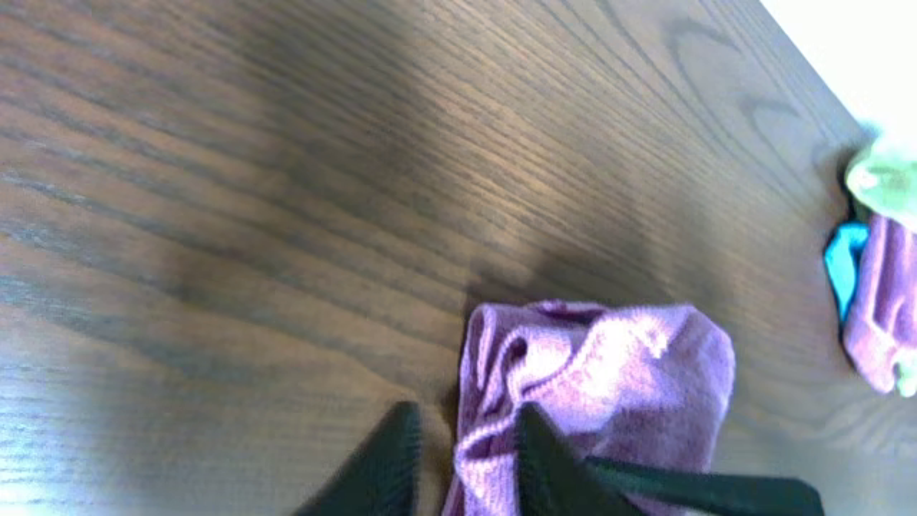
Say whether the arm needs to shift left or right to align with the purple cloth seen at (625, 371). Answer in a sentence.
Relative to the end effector, the purple cloth seen at (625, 371) falls on the right.
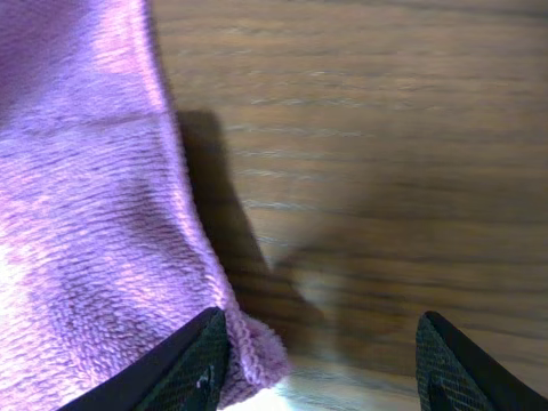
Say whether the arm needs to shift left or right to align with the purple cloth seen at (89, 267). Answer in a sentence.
Relative to the end effector, the purple cloth falls on the left.
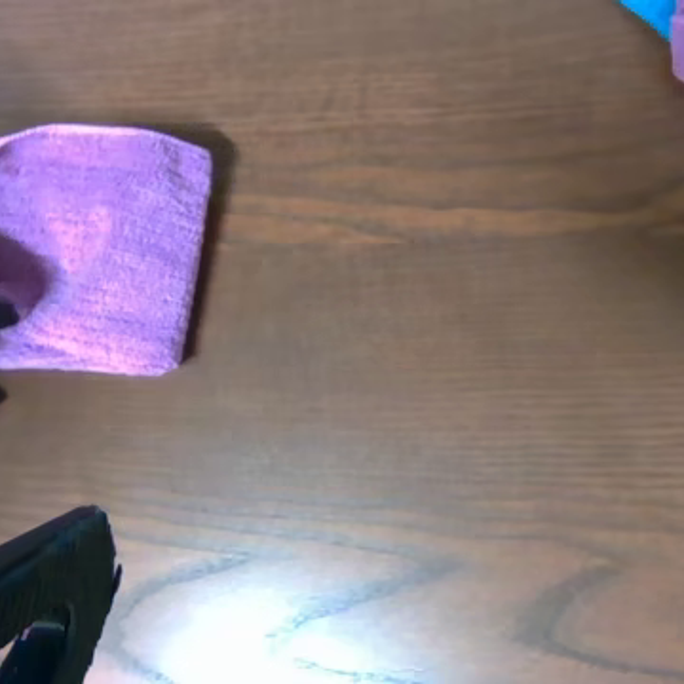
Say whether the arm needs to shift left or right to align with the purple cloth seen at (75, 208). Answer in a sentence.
Relative to the end effector, the purple cloth seen at (75, 208) falls on the left.
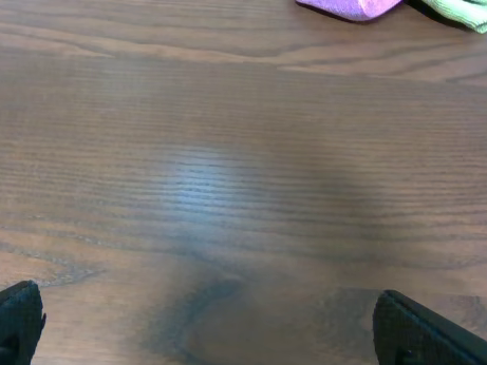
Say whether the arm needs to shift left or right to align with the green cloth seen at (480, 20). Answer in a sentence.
Relative to the end effector, the green cloth falls on the right.
